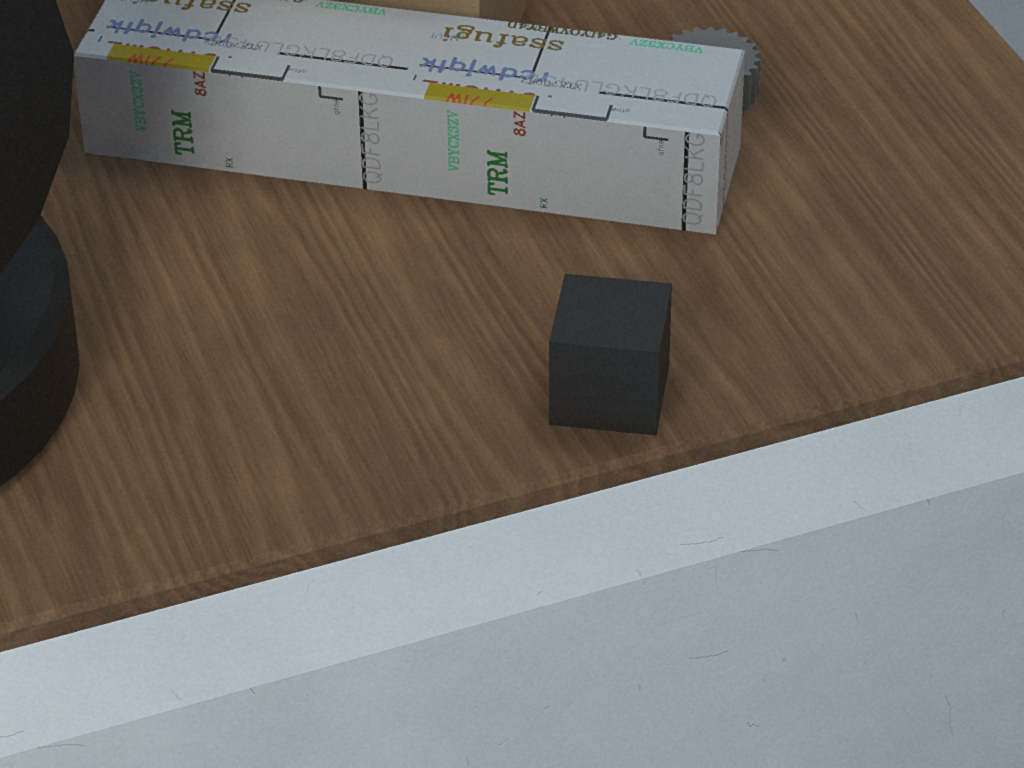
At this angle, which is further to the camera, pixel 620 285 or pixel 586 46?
pixel 586 46

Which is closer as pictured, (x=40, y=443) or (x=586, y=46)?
(x=40, y=443)

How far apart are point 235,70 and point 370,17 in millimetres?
47

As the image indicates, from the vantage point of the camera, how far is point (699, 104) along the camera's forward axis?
873 mm

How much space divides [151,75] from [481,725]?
1.542ft

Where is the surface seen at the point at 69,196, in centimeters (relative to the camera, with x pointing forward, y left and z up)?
(90.3, 13.1, 5.6)

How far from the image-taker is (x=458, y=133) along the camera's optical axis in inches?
34.76

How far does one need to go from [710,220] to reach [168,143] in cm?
16.4

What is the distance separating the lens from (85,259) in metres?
0.880

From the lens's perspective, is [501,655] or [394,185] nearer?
[501,655]

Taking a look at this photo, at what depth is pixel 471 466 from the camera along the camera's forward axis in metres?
0.811

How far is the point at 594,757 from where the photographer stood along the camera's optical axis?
1.547ft

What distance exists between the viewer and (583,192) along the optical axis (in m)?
0.887

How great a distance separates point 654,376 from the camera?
2.647 feet

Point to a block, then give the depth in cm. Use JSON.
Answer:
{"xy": [609, 354], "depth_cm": 80.4}

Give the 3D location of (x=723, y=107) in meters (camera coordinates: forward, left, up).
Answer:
(0.872, -0.060, 0.079)

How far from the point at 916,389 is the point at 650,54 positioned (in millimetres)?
133

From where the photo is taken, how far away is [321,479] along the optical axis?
0.808m
